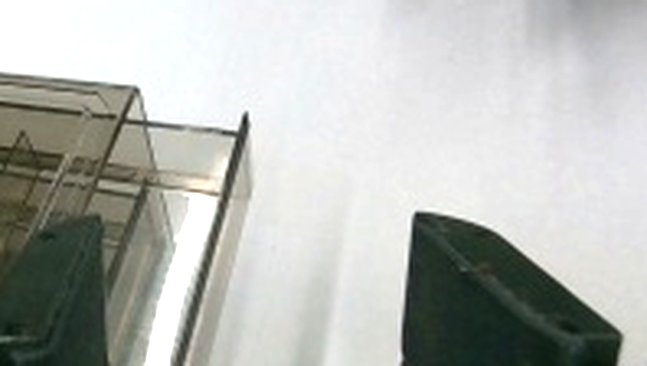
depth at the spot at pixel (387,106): 33 centimeters
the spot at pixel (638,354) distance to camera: 26 centimeters
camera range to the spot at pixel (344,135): 32 centimeters
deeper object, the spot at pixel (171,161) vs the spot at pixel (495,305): the spot at pixel (171,161)
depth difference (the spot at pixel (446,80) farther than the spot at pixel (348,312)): 8 centimeters
